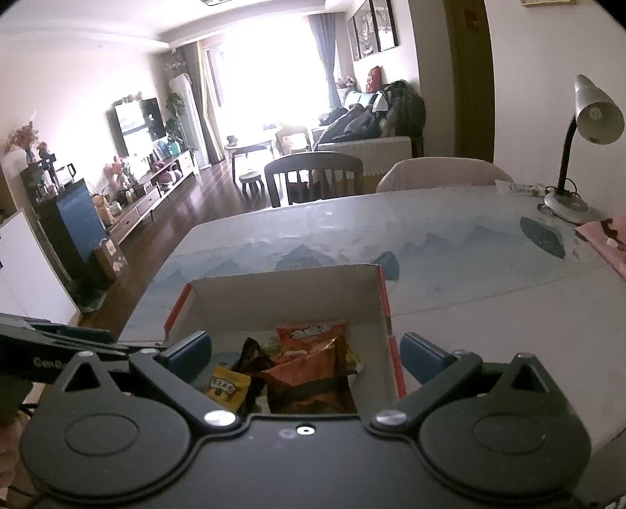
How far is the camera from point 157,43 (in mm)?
2842

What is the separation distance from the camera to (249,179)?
118.12 inches

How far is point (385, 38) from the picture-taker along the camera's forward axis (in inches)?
79.46

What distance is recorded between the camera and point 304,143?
4286 millimetres

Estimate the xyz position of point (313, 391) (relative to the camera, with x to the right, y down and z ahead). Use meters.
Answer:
(0.003, 0.111, 0.247)

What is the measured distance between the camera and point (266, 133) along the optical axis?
12.268 ft

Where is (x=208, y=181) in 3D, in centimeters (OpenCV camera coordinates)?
(-146.4, -126.4, 388.9)

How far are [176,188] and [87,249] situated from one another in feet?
7.440

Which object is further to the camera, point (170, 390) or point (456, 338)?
point (456, 338)

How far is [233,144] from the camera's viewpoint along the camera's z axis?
3403 mm

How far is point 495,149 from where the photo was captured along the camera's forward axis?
1.097 metres

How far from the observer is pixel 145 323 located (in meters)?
0.483

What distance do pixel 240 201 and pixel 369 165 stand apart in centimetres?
155.5

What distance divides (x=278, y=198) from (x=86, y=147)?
242.6 centimetres

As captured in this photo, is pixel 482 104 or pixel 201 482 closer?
pixel 201 482

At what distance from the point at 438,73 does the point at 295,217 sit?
6.522ft

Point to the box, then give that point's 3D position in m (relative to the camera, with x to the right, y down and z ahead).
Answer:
[382,298], at (0.079, 0.033, 0.312)

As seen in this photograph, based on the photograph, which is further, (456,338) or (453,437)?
(456,338)

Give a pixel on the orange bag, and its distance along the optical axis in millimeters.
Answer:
(308, 379), 250 millimeters
